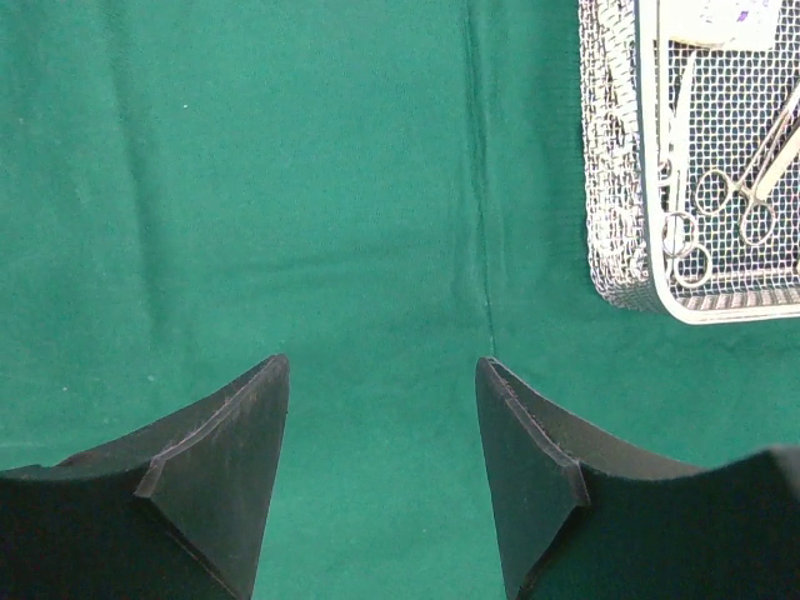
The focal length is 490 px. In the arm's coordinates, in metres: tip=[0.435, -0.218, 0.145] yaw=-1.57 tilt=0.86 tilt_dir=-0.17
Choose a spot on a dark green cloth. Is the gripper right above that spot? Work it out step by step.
Dark green cloth: at (338, 186)
Spot straight below the gripper: (349, 334)
Error right in the image ≈ -0.006 m
Error up in the image ≈ 0.079 m
Image right, in the arm's axes = (cos(yaw), sin(yaw)) = (cos(-1.57), sin(-1.57)) = (0.001, -1.000)
Image up, in the arm's axes = (-sin(yaw), cos(yaw)) = (1.000, 0.001)
Move = error right × image right + error up × image up = -0.006 × (0.001, -1.000) + 0.079 × (1.000, 0.001) = (0.079, 0.006) m
Target = tip + move = (0.435, -0.218) + (0.079, 0.006) = (0.514, -0.212) m
Length of the move = √(0.079² + 0.006²) = 0.079 m
Lined up (within 0.02 m)? 0.079 ≥ 0.02, so no
